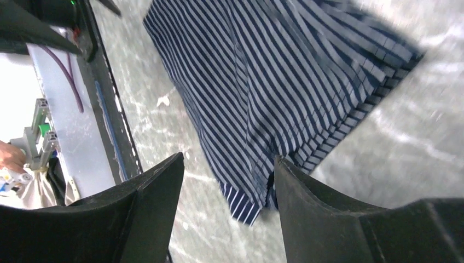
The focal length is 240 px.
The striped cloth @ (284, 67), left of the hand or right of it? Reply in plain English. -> Easy: right.
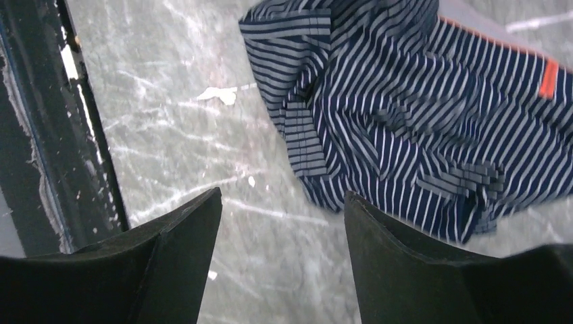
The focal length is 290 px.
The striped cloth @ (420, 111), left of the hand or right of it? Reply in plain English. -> Easy: right.
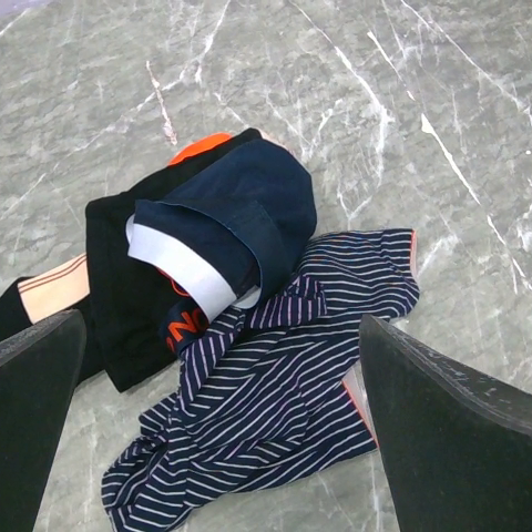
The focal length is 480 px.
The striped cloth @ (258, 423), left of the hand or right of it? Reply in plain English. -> Easy: right.
